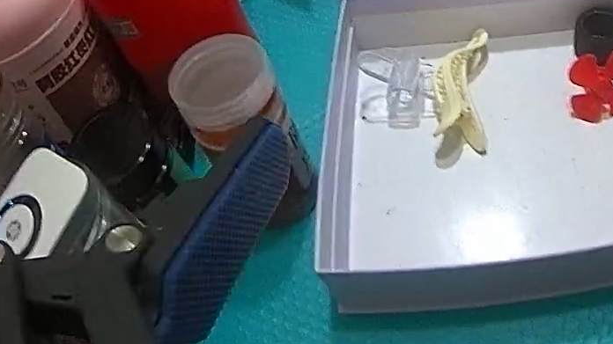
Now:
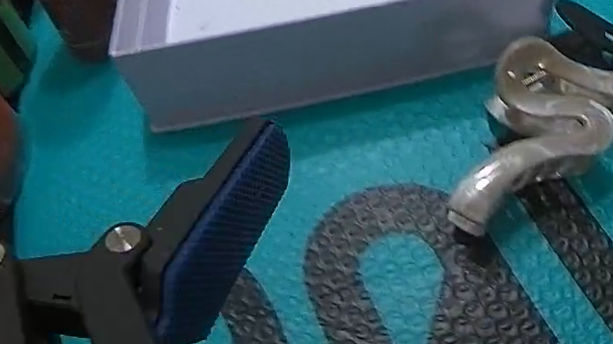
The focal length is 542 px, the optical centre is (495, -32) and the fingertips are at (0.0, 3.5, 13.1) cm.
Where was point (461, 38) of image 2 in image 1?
out of view
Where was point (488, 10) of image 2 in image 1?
out of view
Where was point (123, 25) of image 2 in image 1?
[322, 233]
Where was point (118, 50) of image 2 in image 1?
[321, 264]
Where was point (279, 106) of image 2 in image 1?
[466, 304]
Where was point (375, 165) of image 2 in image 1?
out of view
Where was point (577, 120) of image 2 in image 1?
out of view
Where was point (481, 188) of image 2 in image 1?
out of view
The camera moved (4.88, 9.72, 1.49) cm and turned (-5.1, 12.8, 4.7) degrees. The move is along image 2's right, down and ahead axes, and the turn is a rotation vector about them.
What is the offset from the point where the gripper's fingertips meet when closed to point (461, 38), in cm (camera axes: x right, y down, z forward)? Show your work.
Match in image 1: out of view, so can't triangulate
Depth by eye ≈ 26.5 cm
Right of the camera = (x - centre x) × depth / focal length = (461 - 495) × 26.5 / 542 = -1.7 cm
Down from the camera = (y - centre y) × depth / focal length = (38 - (-32)) × 26.5 / 542 = 3.4 cm
Offset = (right, down, depth) - fingertips = (-1.7, 3.4, 26.5) - (0.0, 3.5, 13.1) = (-1.7, -0.1, 13.4) cm
If I closed now, would that point be between the fingertips? no
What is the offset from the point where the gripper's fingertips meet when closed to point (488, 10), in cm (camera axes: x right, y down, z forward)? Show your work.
Match in image 1: out of view, so can't triangulate
Depth by eye ≈ 25.9 cm
Right of the camera = (x - centre x) × depth / focal length = (488 - 495) × 25.9 / 542 = -0.3 cm
Down from the camera = (y - centre y) × depth / focal length = (10 - (-32)) × 25.9 / 542 = 2.0 cm
Offset = (right, down, depth) - fingertips = (-0.3, 2.0, 25.9) - (0.0, 3.5, 13.1) = (-0.3, -1.5, 12.8) cm
If I closed now, would that point be between the fingertips? no
